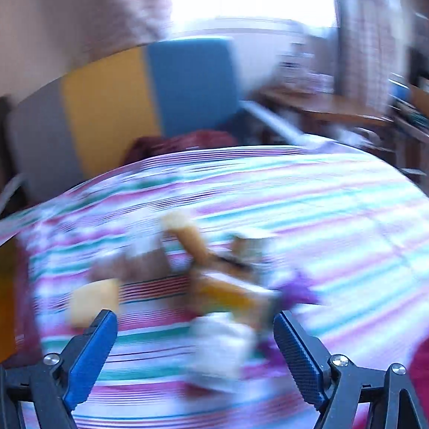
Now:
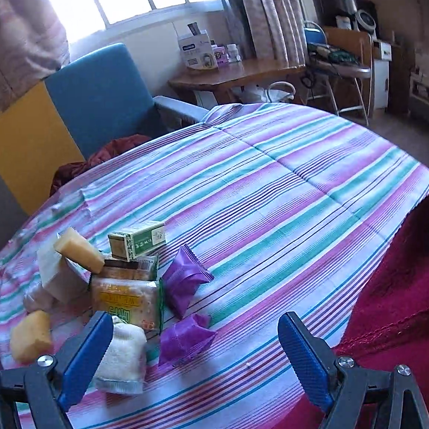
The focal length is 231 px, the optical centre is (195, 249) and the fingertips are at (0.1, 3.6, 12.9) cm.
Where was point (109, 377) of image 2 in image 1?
[211, 372]
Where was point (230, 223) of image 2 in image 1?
[325, 255]
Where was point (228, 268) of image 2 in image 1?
[324, 294]
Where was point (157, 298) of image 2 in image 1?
[264, 305]
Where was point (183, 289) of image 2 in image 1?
[286, 302]
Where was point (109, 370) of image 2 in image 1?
[212, 366]
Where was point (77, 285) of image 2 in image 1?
[163, 266]
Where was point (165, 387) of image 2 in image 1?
[254, 389]
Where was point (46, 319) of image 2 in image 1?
[117, 290]
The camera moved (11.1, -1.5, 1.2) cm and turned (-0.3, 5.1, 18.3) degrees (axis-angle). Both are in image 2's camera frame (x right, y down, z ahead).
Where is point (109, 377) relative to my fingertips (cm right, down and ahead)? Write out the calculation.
Match in image 1: (211, 372)
Lens distortion: too large to triangulate
Estimated depth ≈ 17.4 cm
Right of the camera ≈ -7.7 cm
Down from the camera ≈ 11.5 cm
From the fingertips = (right, down, depth) − fingertips = (-7.7, 11.5, 17.4) − (0.1, 3.6, 12.9) = (-7.8, 7.9, 4.5) cm
Is that point where the fingertips would close? no
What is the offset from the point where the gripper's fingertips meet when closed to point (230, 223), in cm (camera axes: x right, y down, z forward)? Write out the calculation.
Match in image 1: (325, 255)
Lens distortion: too large to triangulate
Estimated depth ≈ 30.0 cm
Right of the camera = (x − centre x) × depth / focal length = (230 − 195) × 30.0 / 231 = 4.5 cm
Down from the camera = (y − centre y) × depth / focal length = (223 − 249) × 30.0 / 231 = -3.4 cm
From the fingertips = (right, down, depth) − fingertips = (4.5, -3.4, 30.0) − (0.1, 3.6, 12.9) = (4.4, -7.0, 17.1) cm
Is that point where the fingertips would close? no
